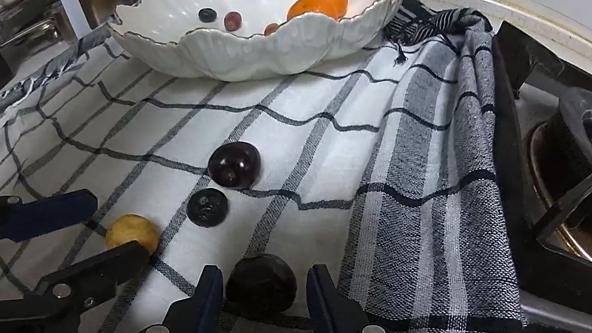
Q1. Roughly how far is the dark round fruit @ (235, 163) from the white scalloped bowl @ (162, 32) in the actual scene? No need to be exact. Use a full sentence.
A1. The real-world distance between the dark round fruit @ (235, 163) and the white scalloped bowl @ (162, 32) is approximately 23 cm.

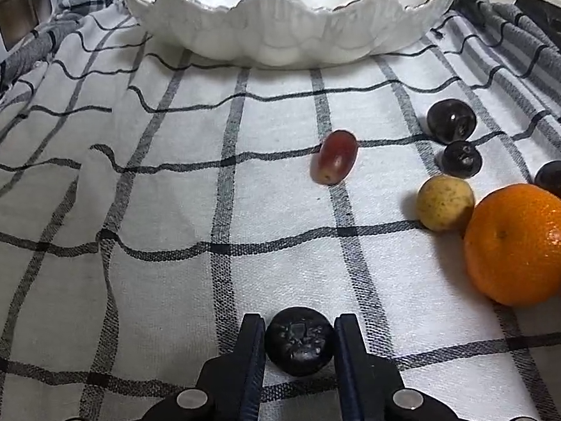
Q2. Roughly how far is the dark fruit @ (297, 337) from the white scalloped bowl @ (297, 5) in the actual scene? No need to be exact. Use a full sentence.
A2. The real-world distance between the dark fruit @ (297, 337) and the white scalloped bowl @ (297, 5) is approximately 17 cm.

